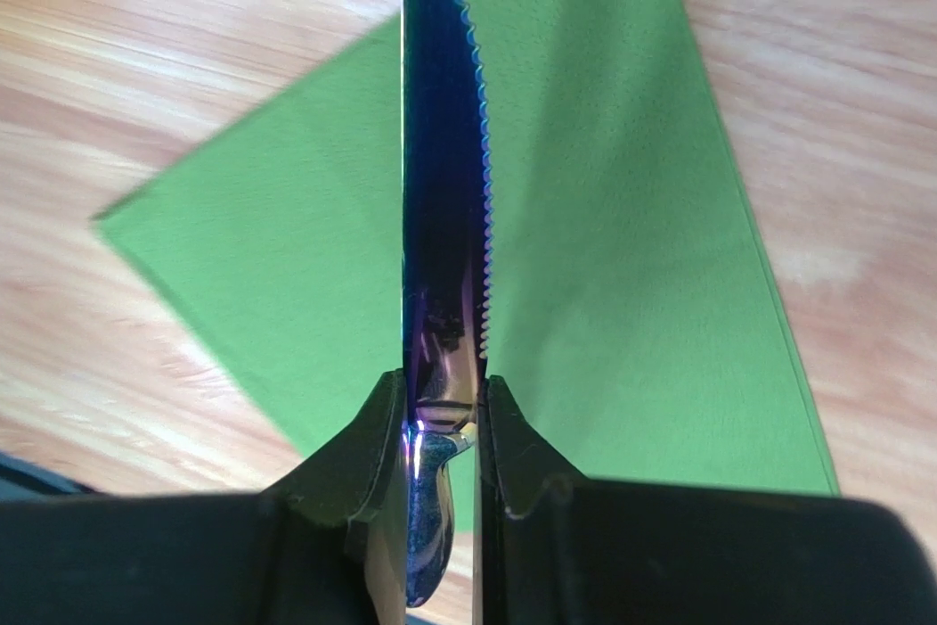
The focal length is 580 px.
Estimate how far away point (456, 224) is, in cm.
11.0
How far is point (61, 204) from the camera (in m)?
0.218
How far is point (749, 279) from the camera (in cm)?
15.5
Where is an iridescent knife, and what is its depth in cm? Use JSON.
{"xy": [444, 90], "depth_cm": 9.6}
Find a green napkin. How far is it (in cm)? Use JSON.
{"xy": [646, 357], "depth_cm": 18.1}
